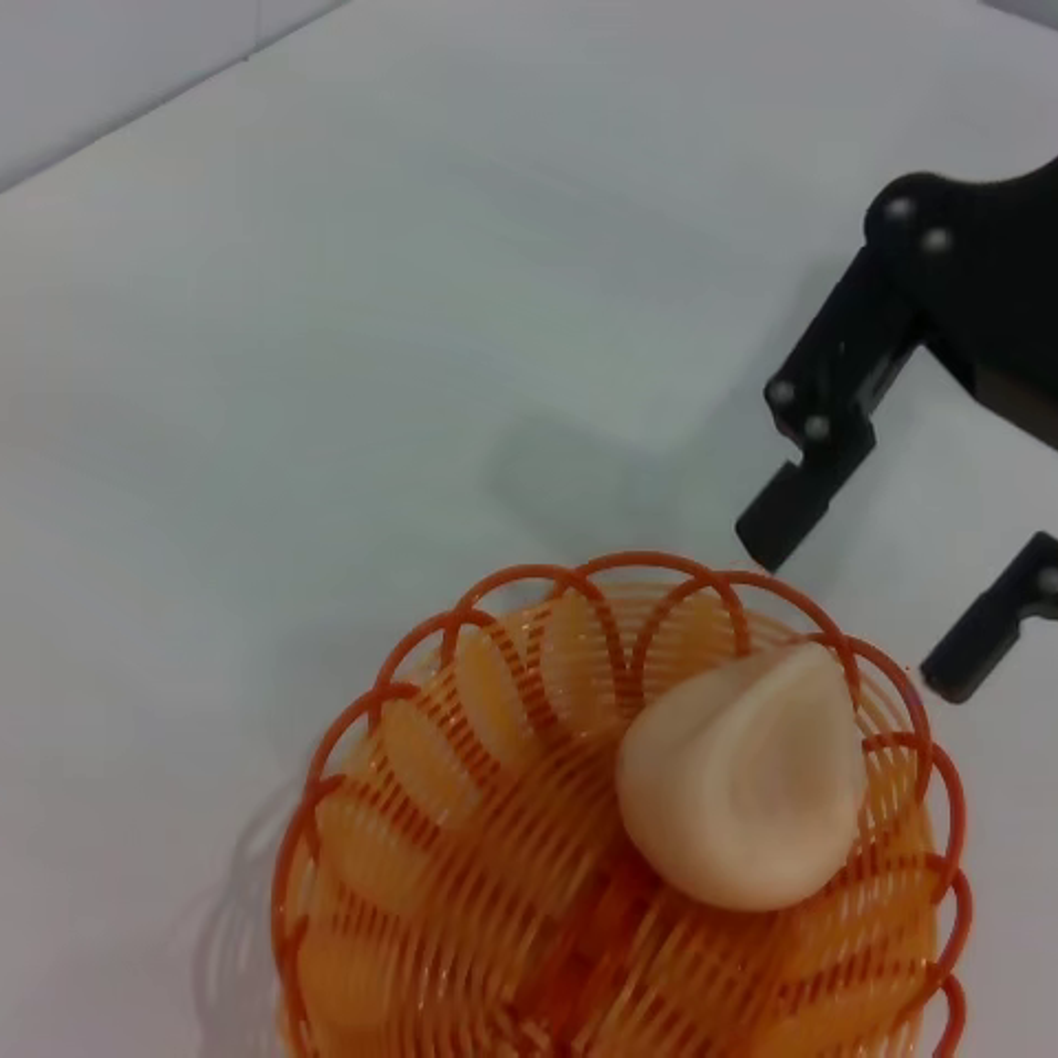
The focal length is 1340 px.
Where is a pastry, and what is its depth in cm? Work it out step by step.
Position in the image: (743, 772)
Opposite edges: (710, 671), (782, 907)
Apparent size = sqrt((782 - 710)^2 + (907 - 671)^2) = 247 px
Real size: about 5.3 cm
Distance from the camera = focal length * real size / apparent size = 1340 * 5.3 / 247 = 28.8 cm
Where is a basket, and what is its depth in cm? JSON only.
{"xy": [470, 884], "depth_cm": 30.0}
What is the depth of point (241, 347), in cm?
44.8
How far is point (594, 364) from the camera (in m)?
0.47
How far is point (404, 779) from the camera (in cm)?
30.8
